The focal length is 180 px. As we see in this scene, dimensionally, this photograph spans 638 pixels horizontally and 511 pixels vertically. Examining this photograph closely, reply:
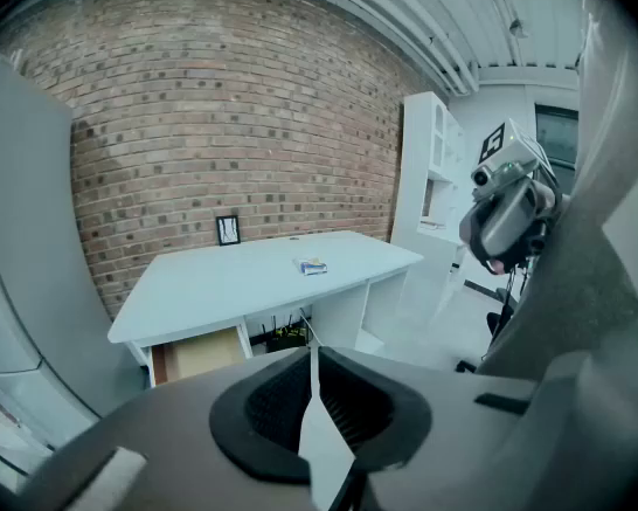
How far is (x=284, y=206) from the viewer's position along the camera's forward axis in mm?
1018

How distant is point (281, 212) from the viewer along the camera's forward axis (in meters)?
1.016

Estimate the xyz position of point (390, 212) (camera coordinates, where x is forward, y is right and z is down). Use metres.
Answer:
(1.610, 0.686, -0.415)

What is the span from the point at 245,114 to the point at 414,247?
152.2 centimetres

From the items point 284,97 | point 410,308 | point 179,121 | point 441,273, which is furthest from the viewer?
point 410,308

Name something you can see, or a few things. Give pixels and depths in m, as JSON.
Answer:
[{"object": "packet", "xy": [311, 267], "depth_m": 0.620}, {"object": "brick wall", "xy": [227, 116], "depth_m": 0.680}, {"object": "drawer", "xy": [198, 353], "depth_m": 0.477}]

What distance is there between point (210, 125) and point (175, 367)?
102.8 cm

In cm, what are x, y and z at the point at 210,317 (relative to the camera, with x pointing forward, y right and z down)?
(36.7, -25.8, 14.8)

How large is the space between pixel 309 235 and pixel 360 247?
34.4 cm

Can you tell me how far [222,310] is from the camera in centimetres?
39.7

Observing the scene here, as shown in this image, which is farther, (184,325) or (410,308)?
(410,308)

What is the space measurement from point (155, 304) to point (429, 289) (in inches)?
66.69

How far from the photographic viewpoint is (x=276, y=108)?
791 mm

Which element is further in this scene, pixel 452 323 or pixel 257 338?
pixel 452 323

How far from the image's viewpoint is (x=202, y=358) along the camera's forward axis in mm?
473

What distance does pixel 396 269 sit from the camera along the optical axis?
725 mm

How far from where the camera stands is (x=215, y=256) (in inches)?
28.24

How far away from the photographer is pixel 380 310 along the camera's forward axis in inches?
43.23
